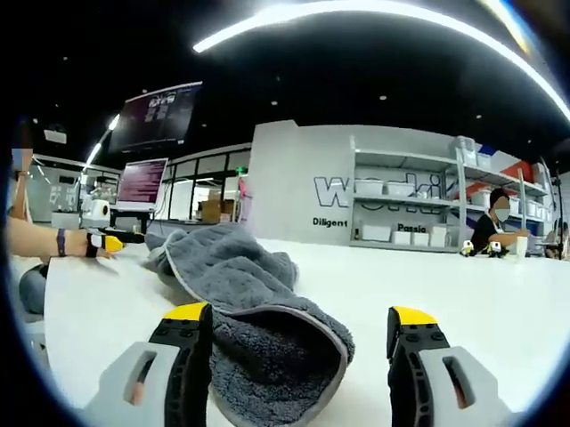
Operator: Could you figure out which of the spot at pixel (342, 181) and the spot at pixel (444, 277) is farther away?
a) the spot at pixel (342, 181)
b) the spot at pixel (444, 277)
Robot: a) the spot at pixel (342, 181)
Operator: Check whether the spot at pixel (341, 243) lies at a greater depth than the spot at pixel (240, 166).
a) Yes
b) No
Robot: b) No
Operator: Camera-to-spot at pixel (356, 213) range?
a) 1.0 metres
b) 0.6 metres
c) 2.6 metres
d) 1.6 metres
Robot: c) 2.6 metres
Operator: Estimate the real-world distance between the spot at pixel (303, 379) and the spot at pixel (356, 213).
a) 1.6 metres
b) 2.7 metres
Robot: b) 2.7 metres
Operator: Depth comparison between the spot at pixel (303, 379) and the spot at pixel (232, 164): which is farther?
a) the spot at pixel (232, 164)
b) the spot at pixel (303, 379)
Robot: a) the spot at pixel (232, 164)
